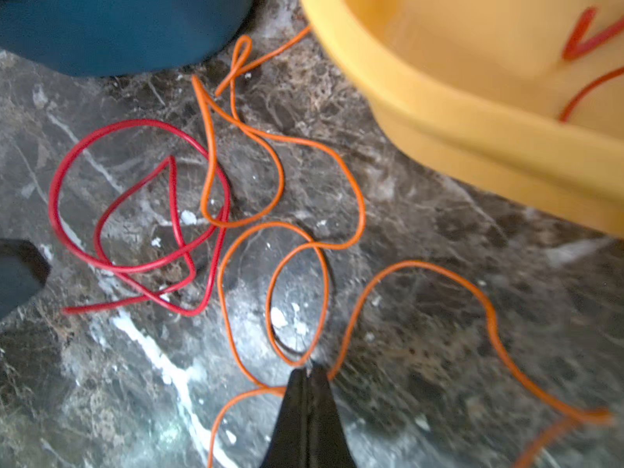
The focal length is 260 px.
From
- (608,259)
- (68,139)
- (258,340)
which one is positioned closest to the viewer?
(608,259)

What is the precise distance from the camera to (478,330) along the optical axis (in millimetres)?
94

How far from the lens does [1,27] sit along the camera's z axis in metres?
0.093

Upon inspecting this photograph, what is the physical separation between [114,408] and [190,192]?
0.119 meters

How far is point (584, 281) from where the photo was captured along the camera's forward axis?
0.086m

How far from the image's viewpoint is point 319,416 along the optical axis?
0.070 meters

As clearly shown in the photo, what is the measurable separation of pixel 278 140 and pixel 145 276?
0.316 feet

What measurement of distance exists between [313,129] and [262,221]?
0.143 ft

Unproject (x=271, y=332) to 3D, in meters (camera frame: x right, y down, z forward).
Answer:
(-0.018, 0.041, 0.115)

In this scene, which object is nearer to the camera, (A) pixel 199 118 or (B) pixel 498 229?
(B) pixel 498 229

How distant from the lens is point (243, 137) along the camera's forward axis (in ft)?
0.398

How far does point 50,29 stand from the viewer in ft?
0.303

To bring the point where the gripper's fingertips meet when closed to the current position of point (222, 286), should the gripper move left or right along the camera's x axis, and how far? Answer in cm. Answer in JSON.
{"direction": "left", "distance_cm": 4.0}

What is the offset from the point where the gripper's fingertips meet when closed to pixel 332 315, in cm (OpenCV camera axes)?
(1.0, -1.8, 1.4)

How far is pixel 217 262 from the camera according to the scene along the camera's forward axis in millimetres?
123

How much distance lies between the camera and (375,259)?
10.4 centimetres

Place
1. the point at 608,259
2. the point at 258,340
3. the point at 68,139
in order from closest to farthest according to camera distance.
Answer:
the point at 608,259 → the point at 258,340 → the point at 68,139

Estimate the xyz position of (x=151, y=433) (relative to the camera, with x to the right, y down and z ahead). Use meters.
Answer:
(-0.083, 0.096, 0.134)

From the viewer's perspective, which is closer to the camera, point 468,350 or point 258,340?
point 468,350

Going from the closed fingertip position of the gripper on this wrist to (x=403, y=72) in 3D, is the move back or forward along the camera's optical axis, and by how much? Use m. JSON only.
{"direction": "back", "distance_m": 0.056}

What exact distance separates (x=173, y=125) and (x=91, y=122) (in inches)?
2.37

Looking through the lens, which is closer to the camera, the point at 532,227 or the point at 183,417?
the point at 532,227

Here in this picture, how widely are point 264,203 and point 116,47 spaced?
0.083 meters

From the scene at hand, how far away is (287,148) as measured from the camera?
11.5 centimetres

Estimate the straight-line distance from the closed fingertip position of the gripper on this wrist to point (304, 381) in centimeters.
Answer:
1.2

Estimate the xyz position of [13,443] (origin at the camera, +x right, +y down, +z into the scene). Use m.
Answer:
(-0.192, 0.126, 0.166)

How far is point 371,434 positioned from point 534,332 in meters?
0.068
